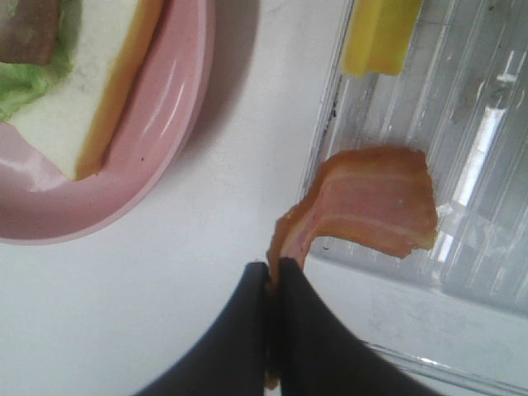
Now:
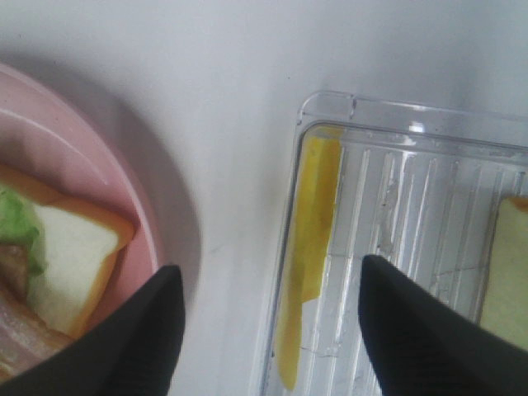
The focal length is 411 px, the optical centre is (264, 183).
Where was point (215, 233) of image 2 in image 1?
out of view
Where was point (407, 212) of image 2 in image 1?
out of view
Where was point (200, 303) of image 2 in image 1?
[255, 78]
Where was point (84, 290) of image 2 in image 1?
[124, 29]
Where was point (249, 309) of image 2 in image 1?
[311, 90]
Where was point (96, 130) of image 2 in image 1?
out of view
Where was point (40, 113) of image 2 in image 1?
out of view
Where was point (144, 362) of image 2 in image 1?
on the gripper
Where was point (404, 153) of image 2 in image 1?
out of view
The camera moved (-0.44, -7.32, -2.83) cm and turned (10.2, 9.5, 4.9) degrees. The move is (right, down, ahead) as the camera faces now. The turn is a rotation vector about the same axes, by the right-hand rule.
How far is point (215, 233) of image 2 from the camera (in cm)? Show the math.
Same point in image 1: out of view, so can't triangulate
Depth: about 20.6 cm
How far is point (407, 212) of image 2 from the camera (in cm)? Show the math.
Same point in image 1: out of view, so can't triangulate
Depth: about 20.3 cm
